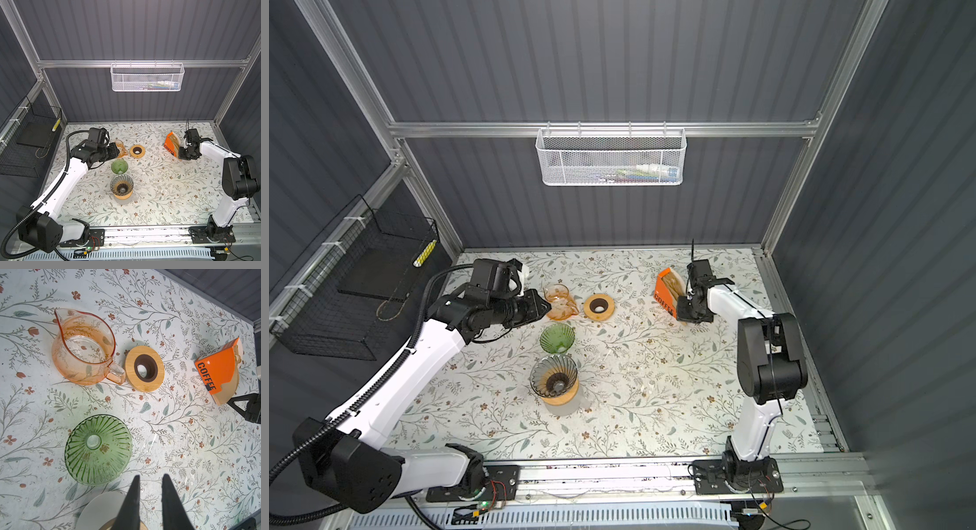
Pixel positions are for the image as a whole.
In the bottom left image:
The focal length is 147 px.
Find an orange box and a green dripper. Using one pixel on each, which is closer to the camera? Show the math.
Orange box: pixel (216, 368), depth ≈ 40.4 cm
Green dripper: pixel (98, 449), depth ≈ 27.8 cm
Compare the depths: 27.8 < 40.4
Closer: green dripper
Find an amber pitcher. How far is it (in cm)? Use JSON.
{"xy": [81, 347], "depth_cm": 29.1}
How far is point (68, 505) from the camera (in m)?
0.26
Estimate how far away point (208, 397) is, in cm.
46.5
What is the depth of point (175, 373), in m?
0.41
